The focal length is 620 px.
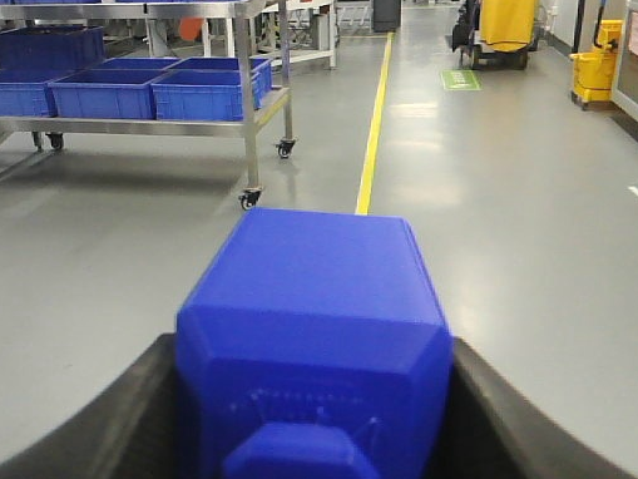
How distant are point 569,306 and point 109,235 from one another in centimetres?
177.0

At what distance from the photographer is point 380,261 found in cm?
12.2

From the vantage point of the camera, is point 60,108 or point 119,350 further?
point 60,108

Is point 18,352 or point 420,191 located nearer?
point 18,352

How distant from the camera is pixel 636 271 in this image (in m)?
2.19

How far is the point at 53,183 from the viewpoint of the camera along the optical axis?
3.14 meters

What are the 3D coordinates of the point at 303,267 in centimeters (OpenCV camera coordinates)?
(-0.3, 0.5, 11.8)

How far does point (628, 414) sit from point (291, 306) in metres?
1.70

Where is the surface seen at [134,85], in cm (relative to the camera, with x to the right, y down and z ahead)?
(-79.2, -66.2, 267.2)

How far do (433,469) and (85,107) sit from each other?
2.92m

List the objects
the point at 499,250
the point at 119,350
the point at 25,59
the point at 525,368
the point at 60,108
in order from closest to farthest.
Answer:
the point at 525,368 < the point at 119,350 < the point at 499,250 < the point at 60,108 < the point at 25,59

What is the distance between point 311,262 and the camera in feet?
0.40

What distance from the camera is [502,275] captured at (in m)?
2.19

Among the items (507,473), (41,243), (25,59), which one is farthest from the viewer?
(25,59)

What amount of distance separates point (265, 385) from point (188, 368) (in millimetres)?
14

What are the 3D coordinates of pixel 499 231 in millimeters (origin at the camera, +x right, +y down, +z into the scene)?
(724, -33, 2511)

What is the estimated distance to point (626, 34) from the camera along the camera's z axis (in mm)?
3625

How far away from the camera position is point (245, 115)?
2.57m

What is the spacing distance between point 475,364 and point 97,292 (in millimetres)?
2201

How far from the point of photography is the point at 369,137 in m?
3.71

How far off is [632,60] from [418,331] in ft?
13.00

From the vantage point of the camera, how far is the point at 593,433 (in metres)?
1.51

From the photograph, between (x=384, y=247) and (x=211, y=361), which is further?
(x=384, y=247)
